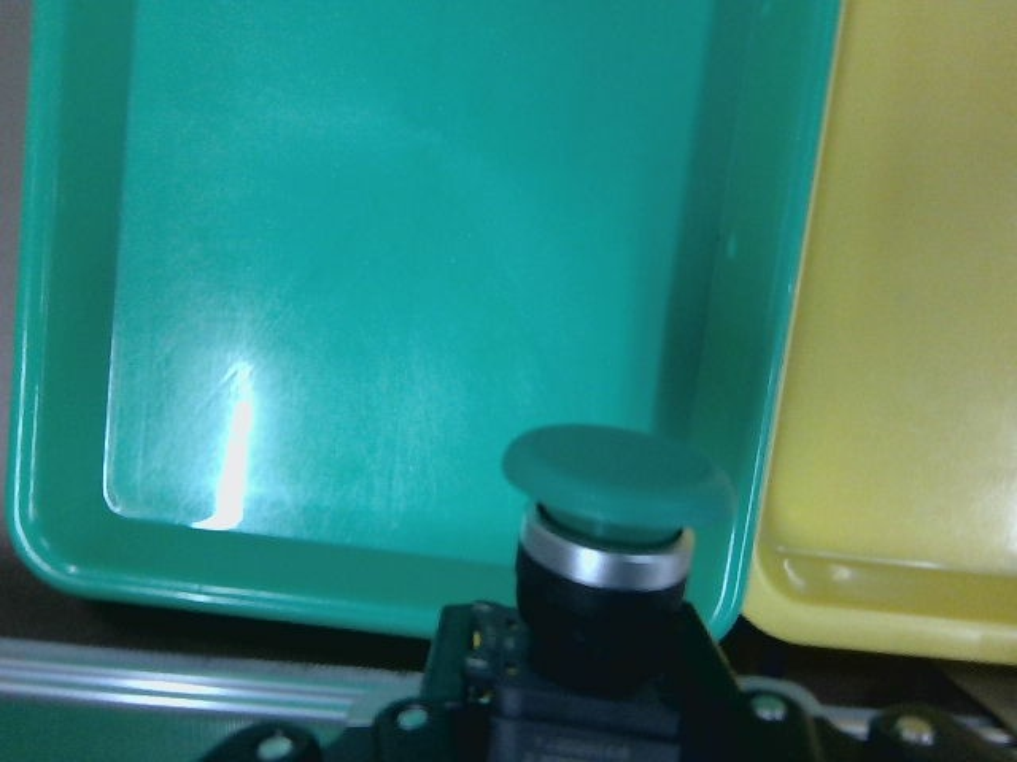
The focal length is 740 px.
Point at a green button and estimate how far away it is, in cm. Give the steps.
Location: (615, 484)
Endpoints: (502, 464), (732, 509)
Size in the image = √((732 − 502)² + (509 − 464)²) = 234 px
Real size ≈ 4.6 cm
Distance = focal length × real size ÷ size in the image = 740 × 4.6 ÷ 234 = 14.5 cm
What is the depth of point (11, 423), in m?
0.244
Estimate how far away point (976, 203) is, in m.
0.272
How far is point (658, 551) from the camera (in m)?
0.128
